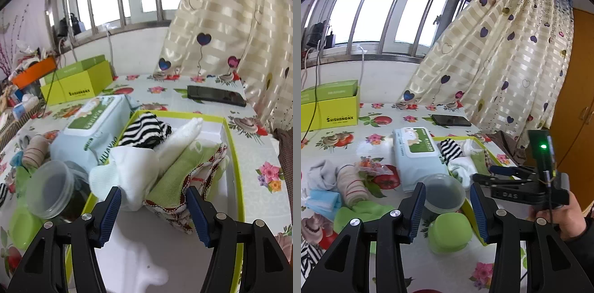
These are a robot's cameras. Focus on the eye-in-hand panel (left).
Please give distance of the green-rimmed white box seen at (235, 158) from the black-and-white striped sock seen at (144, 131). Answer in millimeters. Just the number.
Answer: 118
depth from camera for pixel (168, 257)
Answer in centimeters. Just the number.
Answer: 10.5
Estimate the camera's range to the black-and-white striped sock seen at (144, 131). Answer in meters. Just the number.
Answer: 0.170
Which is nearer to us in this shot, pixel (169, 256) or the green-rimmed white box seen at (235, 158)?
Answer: pixel (169, 256)
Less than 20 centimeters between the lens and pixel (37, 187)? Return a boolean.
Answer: True
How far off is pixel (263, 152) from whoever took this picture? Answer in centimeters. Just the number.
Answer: 17.6
